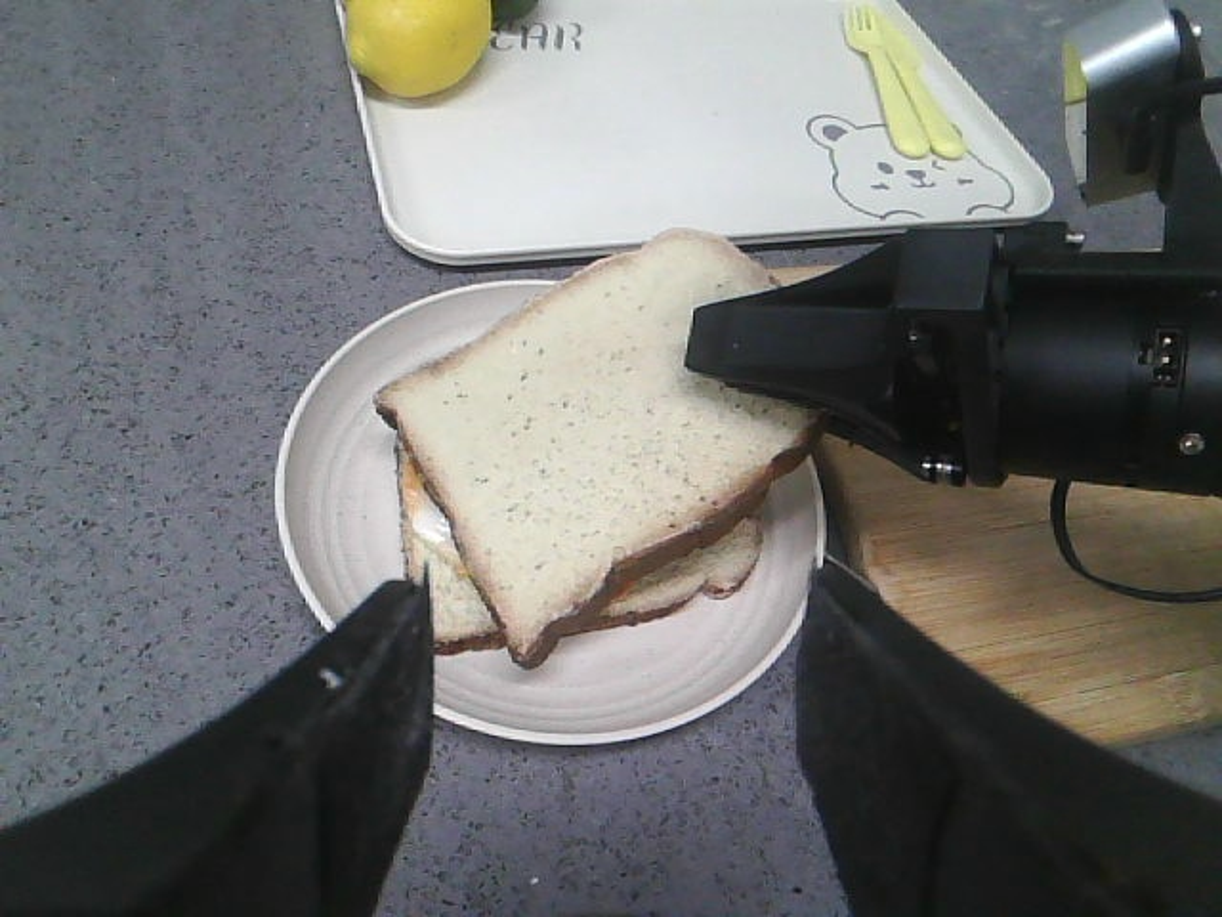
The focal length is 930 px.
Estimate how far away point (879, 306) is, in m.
0.255
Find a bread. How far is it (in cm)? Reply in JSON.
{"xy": [583, 459], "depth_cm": 30.6}
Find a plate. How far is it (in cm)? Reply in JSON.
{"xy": [625, 682], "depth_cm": 31.8}
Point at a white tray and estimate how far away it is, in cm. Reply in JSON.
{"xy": [613, 123], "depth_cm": 52.0}
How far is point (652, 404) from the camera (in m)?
0.312
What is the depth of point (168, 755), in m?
0.075
